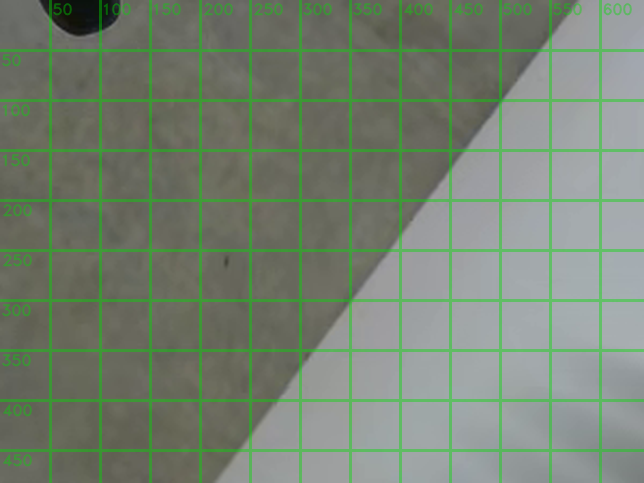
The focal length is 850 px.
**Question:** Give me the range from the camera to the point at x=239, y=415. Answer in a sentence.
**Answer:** I'd say 27.1 in.

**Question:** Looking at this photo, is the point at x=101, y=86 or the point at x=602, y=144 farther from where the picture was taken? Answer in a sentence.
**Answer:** The point at x=101, y=86 is the farther one.

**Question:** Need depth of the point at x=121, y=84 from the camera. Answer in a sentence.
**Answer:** That's 25.4 in.

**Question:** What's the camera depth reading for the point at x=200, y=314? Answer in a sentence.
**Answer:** The depth is 26.5 in.

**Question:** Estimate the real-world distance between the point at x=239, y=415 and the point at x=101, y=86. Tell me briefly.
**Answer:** Roughly 10.8 in in a straight line.

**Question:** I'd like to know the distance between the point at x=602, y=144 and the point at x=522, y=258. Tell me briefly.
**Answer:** About 3.3 in, straight-line.

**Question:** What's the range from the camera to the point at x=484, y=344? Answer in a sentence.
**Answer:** The point at x=484, y=344 sits about 17.4 in away.

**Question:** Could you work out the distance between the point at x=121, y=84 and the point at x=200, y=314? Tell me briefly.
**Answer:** Estimated: 7.3 in.

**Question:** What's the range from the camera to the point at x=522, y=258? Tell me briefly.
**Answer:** Close to 18.6 in.

